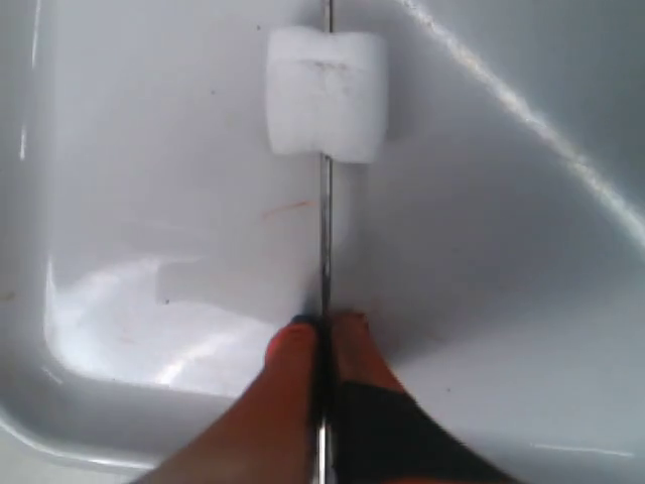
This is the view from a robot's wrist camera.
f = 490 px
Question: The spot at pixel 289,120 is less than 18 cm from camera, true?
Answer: Yes.

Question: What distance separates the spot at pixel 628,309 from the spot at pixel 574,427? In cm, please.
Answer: 3.4

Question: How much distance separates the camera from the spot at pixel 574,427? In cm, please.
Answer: 13.0

